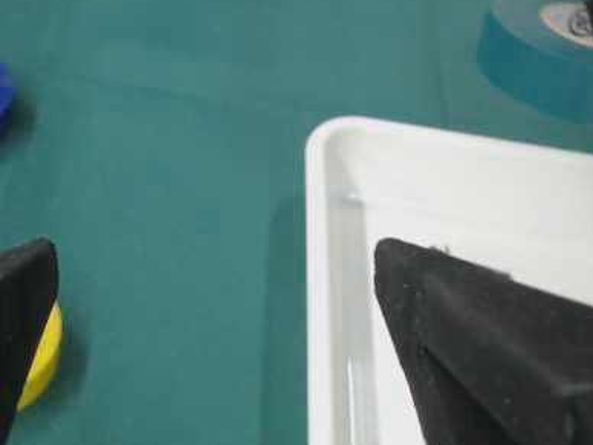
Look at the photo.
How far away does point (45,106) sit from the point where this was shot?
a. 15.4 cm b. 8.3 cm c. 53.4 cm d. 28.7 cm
c
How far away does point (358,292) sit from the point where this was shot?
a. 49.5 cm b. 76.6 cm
a
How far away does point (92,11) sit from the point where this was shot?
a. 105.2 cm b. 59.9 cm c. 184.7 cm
b
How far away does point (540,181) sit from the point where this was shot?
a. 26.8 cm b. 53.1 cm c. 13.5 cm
b
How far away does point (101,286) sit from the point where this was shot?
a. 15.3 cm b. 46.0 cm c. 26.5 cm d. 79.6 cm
b
